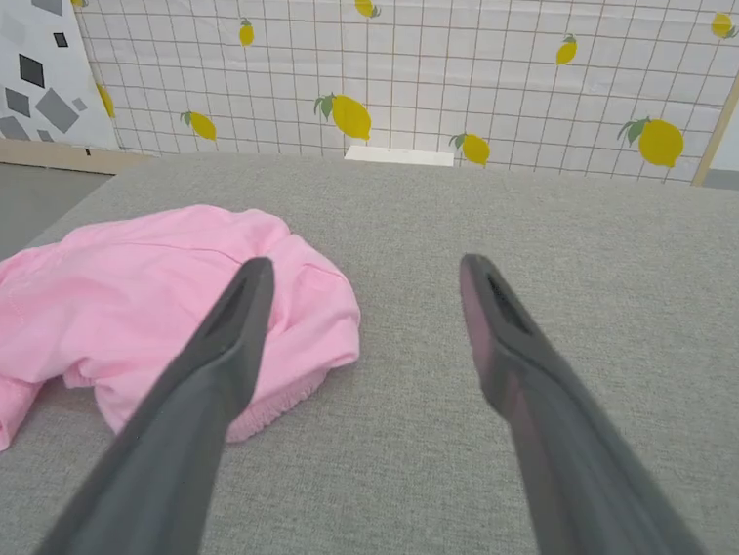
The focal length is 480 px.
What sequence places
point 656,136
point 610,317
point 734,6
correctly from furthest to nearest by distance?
1. point 656,136
2. point 734,6
3. point 610,317

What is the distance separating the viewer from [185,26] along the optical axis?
86.3 cm

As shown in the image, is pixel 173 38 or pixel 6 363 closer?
pixel 6 363

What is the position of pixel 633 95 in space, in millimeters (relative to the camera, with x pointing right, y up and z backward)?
(461, 320, -821)

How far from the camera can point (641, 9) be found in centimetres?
73.7

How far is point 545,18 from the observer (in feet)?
2.515

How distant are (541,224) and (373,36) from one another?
61.8cm

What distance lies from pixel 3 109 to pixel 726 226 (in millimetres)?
1391

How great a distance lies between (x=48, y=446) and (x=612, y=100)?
3.061 ft

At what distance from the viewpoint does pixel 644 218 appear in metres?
0.381

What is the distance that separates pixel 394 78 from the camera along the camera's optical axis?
34.27 inches

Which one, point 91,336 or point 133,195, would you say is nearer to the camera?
point 91,336

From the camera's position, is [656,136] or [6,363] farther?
[656,136]

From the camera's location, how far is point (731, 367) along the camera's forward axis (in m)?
0.263

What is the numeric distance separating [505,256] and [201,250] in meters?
0.201

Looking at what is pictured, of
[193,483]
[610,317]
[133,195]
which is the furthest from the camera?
[133,195]

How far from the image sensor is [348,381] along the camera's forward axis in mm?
256

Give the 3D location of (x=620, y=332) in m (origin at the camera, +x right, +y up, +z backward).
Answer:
(0.144, -0.031, -0.281)

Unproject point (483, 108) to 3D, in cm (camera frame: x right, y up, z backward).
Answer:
(21.4, 31.9, -88.2)

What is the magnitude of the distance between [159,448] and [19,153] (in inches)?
56.09

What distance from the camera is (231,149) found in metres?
1.027

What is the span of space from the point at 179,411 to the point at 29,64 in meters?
1.250

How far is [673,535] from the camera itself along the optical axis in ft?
0.187
